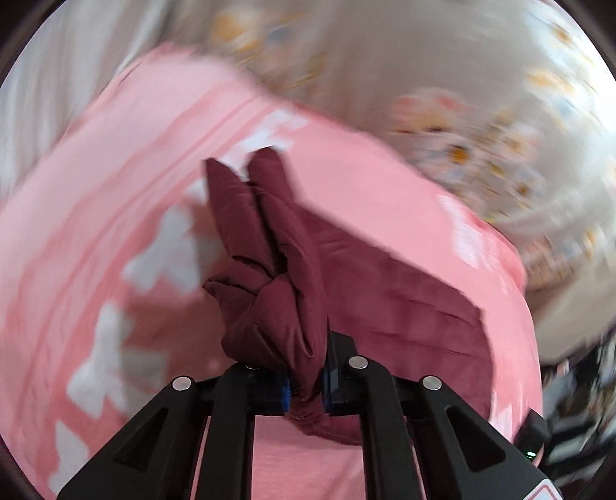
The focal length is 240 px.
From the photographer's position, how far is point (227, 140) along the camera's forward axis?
38.2cm

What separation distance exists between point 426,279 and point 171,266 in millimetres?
364

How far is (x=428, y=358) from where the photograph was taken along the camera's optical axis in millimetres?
268

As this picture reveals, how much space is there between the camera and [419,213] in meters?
0.525

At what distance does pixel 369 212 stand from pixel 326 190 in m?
0.095

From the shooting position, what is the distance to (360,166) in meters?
0.520

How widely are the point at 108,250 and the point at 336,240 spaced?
0.972 ft

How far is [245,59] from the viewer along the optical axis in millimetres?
453

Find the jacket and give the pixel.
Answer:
(269,269)

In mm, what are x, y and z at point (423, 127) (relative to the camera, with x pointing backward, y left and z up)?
(-515, -305, 351)

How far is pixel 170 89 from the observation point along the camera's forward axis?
0.328 meters

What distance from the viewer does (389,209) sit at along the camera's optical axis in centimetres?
48.7

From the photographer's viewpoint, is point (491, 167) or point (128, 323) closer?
point (128, 323)

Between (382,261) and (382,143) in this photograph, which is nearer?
(382,261)

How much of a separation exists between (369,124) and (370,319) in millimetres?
534

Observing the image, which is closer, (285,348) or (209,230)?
(285,348)

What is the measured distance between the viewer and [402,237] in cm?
45.6

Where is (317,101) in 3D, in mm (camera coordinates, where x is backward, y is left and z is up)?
(-541, -22, 420)
